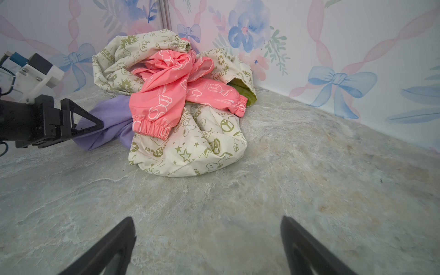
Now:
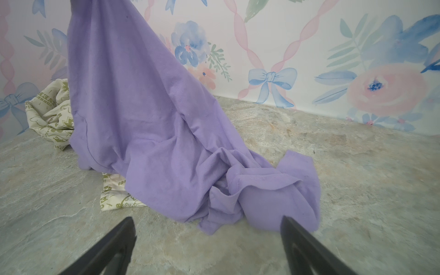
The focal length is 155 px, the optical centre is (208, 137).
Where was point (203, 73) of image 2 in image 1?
[255, 61]
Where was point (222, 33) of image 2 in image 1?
[291, 18]
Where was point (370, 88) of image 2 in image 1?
out of view
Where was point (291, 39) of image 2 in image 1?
[385, 36]
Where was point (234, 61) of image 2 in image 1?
[296, 53]
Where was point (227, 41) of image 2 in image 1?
[295, 28]
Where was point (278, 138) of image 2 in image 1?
[334, 153]
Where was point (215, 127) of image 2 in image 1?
moved
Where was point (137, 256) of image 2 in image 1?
[172, 239]
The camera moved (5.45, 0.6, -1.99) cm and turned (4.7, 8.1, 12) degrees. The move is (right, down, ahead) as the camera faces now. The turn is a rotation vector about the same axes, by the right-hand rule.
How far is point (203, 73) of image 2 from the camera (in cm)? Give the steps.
Same point in image 1: (255, 61)
Lens distortion: small, but non-square pixels can throw off triangulation
Depth by eye ≈ 58.9 cm
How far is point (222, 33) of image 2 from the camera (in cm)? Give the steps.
Same point in image 1: (291, 18)
Lens distortion: small, but non-square pixels can throw off triangulation
Depth by eye ≈ 48.3 cm
